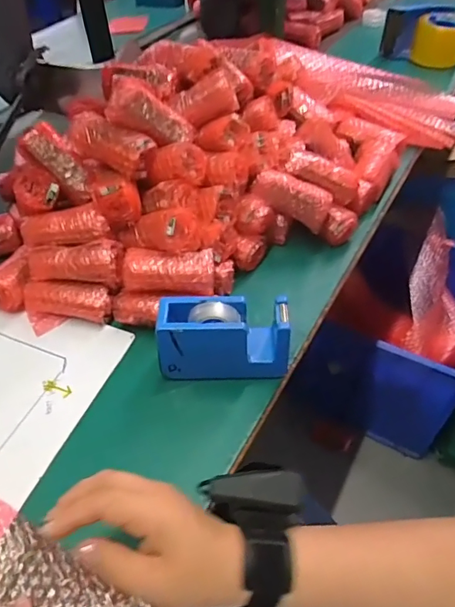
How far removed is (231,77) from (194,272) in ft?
0.935

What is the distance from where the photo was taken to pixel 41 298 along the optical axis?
1.706ft

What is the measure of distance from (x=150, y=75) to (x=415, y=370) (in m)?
0.754

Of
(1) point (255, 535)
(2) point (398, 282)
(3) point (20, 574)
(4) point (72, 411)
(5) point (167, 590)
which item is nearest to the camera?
(5) point (167, 590)

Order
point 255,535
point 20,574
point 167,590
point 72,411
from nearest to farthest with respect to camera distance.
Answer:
1. point 167,590
2. point 255,535
3. point 20,574
4. point 72,411

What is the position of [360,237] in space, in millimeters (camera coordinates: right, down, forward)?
(181, -90, 636)

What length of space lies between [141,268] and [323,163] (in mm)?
283

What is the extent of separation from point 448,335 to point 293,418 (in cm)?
42.1

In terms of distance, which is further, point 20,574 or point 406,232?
point 406,232

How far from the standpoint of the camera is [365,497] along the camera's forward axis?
125.4cm

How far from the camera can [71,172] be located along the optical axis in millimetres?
531

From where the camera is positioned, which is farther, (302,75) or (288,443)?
(288,443)

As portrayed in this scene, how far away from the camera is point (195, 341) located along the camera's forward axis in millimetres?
446

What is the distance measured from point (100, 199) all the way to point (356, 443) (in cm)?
94.0

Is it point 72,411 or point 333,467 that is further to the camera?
point 333,467

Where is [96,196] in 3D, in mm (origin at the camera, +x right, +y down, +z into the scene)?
(-143, -117, 503)

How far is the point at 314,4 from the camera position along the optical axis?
1.190 meters

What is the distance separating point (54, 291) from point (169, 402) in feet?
0.597

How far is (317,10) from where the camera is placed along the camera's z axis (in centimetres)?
119.6

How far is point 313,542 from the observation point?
1.016ft

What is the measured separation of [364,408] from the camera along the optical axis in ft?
3.716

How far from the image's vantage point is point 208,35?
115.5cm

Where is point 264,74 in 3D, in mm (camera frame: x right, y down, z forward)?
(51, -318, 654)
